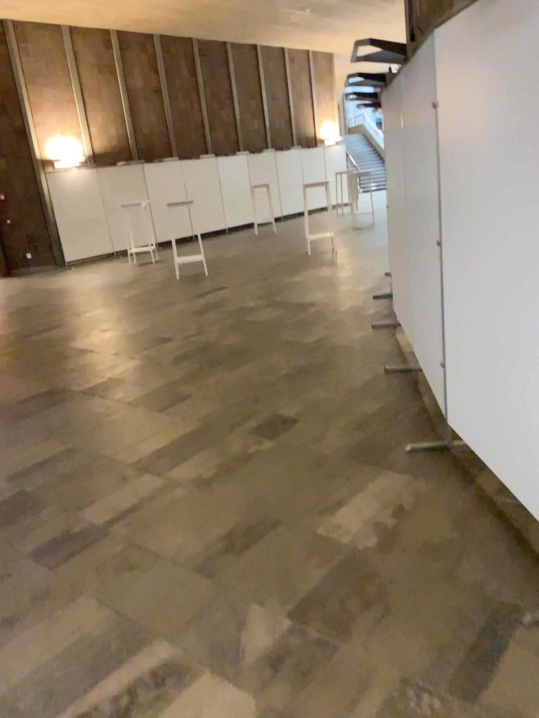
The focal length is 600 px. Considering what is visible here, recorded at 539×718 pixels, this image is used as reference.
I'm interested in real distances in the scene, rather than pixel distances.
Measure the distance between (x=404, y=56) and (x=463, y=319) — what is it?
1.49 m

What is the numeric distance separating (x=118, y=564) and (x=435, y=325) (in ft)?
6.44

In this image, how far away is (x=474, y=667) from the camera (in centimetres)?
176

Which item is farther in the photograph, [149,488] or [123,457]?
[123,457]

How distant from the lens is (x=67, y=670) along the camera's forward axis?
1912 millimetres

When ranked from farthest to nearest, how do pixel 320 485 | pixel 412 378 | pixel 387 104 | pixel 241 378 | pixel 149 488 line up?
pixel 241 378, pixel 412 378, pixel 387 104, pixel 149 488, pixel 320 485

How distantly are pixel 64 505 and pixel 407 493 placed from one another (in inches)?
65.9

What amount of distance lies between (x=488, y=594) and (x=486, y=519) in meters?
0.49

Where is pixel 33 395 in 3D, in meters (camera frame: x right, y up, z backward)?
(-1.75, -0.33, -4.47)

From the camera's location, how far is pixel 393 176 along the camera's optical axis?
3.70 m

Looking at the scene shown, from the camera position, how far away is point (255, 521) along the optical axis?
2.61 metres

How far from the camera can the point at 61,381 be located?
4.66 m

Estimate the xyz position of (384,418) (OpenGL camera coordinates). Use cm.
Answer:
(68, -39, -351)

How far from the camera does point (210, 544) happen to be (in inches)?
98.2

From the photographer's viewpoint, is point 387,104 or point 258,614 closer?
point 258,614

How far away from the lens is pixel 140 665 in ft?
6.23

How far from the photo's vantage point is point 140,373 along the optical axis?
4637 millimetres

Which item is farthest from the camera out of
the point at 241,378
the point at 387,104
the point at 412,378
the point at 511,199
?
the point at 241,378

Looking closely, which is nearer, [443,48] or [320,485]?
[443,48]

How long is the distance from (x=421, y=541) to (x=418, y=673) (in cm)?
64

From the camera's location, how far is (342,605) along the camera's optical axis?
6.80ft

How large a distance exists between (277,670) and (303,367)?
9.06 feet

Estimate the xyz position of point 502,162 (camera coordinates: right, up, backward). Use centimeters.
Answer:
(79, 64, -202)
